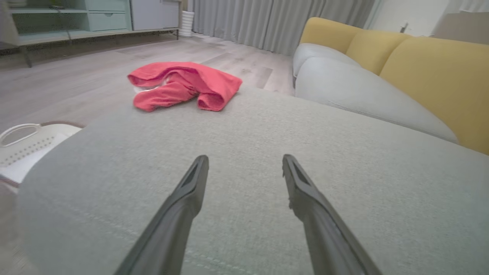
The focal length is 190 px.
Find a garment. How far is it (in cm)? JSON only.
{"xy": [182, 79], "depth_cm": 34.7}
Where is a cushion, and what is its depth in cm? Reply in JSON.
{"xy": [337, 84], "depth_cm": 80.0}
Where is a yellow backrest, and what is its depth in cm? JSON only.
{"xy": [435, 69], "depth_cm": 91.3}
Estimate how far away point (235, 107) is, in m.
0.371
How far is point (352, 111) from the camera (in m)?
0.659
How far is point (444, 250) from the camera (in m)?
0.200
